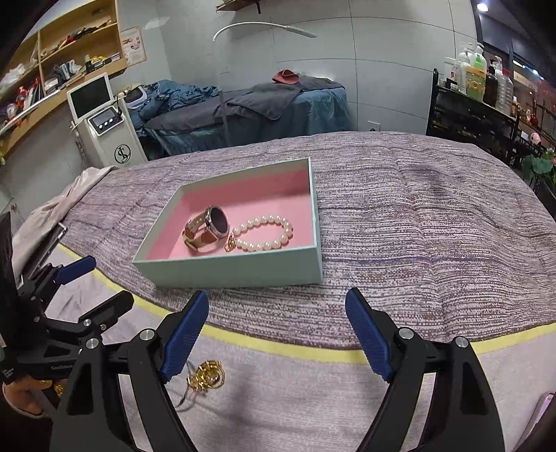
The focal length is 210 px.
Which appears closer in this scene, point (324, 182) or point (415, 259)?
point (415, 259)

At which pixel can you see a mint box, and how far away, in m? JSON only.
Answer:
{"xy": [229, 269], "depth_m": 0.176}

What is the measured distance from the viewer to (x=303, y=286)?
0.605 feet

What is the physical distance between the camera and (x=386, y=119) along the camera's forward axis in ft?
3.37

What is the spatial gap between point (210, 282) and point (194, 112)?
123.7 cm

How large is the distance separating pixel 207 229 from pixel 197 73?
2.31 metres

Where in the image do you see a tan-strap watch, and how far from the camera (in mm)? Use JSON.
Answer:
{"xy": [209, 229], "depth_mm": 231}

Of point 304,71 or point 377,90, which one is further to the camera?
point 304,71

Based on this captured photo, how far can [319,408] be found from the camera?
10.6 centimetres

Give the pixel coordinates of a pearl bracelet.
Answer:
[264, 231]

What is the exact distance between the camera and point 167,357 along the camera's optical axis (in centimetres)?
6.2

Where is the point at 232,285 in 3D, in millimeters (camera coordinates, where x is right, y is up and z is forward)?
(-43, -49, 195)

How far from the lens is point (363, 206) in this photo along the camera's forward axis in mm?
236

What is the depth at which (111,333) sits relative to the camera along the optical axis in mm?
175

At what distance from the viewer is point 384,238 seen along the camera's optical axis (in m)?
0.20

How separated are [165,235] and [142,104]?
6.309 feet

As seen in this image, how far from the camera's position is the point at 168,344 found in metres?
0.07

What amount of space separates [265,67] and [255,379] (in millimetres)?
1761

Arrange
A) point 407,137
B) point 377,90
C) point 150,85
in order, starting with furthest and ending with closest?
point 150,85 → point 377,90 → point 407,137

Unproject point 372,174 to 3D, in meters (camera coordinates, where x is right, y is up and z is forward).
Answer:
(0.133, 0.084, 0.270)
